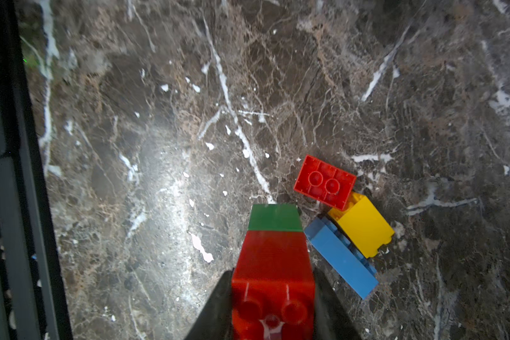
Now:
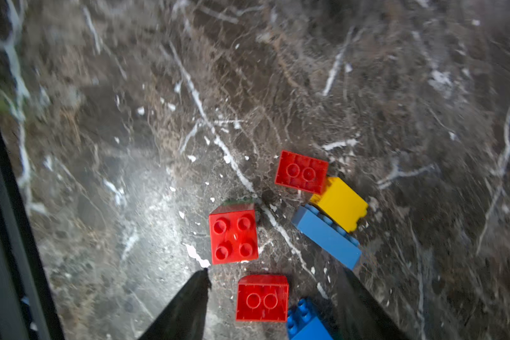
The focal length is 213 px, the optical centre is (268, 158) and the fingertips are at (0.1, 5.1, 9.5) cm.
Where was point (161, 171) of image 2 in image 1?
[177, 154]
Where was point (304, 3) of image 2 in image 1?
out of view
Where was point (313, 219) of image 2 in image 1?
[330, 237]
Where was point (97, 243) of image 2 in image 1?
[106, 216]
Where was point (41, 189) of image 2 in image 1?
[59, 152]
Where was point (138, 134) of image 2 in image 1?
[159, 111]
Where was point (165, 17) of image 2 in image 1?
out of view
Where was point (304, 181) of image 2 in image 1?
[325, 192]
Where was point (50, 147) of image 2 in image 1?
[72, 111]
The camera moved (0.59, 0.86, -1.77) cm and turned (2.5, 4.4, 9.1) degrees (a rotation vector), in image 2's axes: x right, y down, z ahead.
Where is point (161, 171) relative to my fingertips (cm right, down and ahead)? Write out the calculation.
Same point in image 1: (177, 154)
Lens distortion: small
Corrected for the turn = (177, 154) rotated by (-2.5, -4.4, -9.1) degrees = (158, 180)
Parallax in y = 180 - 171 = 9 px, too small to triangulate
Depth: about 21.9 cm
Right of the camera = (x - centre x) * depth / focal length = (161 - 268) * 21.9 / 213 = -11.0 cm
Down from the camera = (y - centre y) * depth / focal length = (171 - 158) * 21.9 / 213 = 1.3 cm
Offset = (right, down, depth) - fingertips = (-11.0, 1.3, 21.9) - (0.1, 5.1, 9.5) = (-11.1, -3.8, 12.4) cm
Between the fingers? no
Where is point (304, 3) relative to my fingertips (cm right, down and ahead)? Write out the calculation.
Same point in image 1: out of view, so can't triangulate
Depth: about 24.2 cm
Right of the camera: about 4.0 cm
Down from the camera: about -16.5 cm
Offset = (right, down, depth) - fingertips = (4.0, -16.5, 24.2) - (0.1, 5.1, 9.5) = (3.9, -21.6, 14.7) cm
Between the fingers? no
